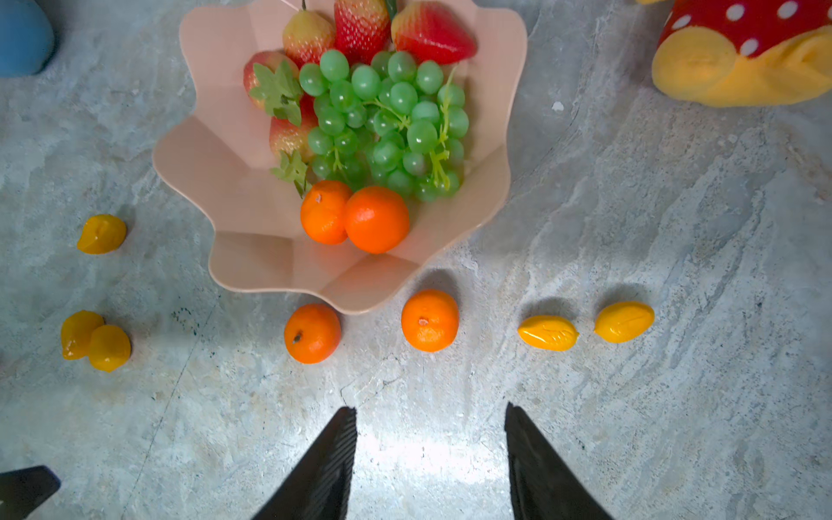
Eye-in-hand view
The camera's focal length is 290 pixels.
sideways + vertical offset from gripper axis to the red dotted dress @ 752,24
No need to be exact. Answer: right by 184 millimetres, then up by 123 millimetres
Tell the distance of the fingers tips to the pink scalloped fruit bowl @ 251,257. No need to be exact. Answer: about 163 millimetres
Would the gripper still be short of the red dotted dress @ 752,24 after advancing 62 millimetres in the direction it points? Write 1 for yes and 0 for no. Answer: 1
